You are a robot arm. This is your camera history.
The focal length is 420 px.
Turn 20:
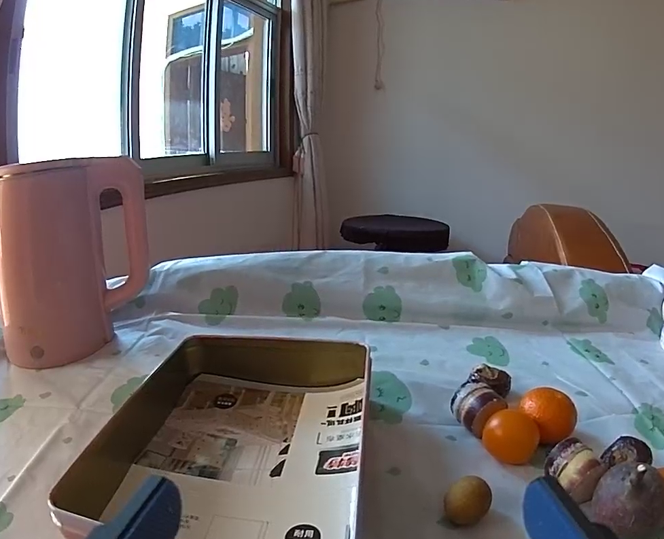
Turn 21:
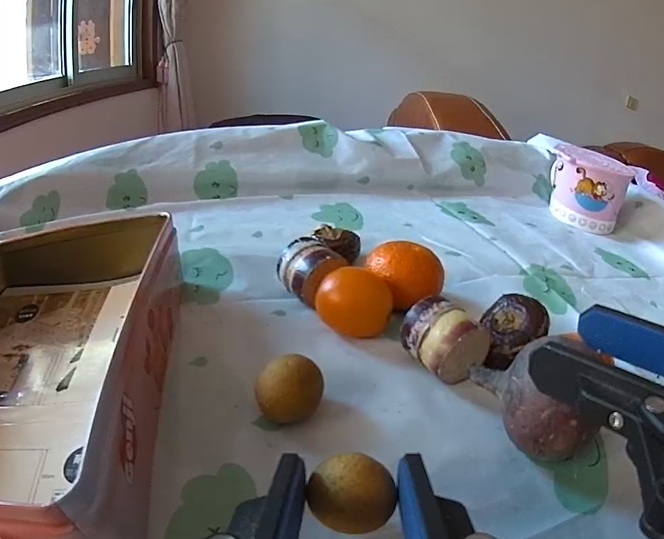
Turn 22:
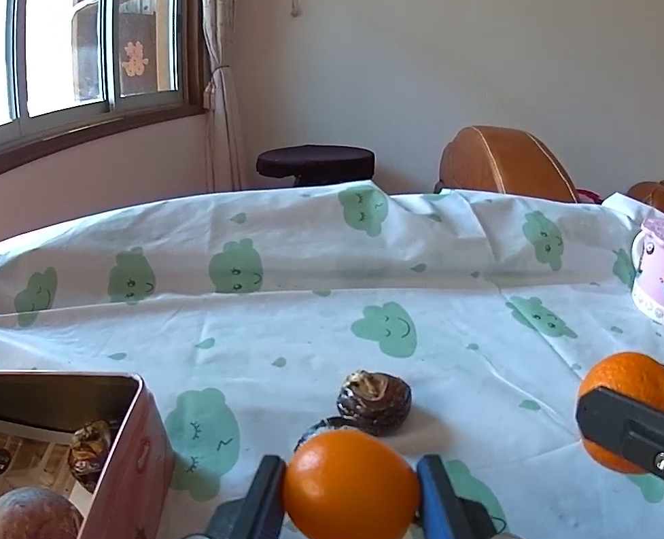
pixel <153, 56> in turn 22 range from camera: 1.826 m
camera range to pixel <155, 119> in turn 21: 2.114 m
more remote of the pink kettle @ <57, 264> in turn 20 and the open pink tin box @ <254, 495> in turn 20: The pink kettle
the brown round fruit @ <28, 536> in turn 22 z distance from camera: 0.089 m
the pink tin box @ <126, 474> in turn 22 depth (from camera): 0.126 m
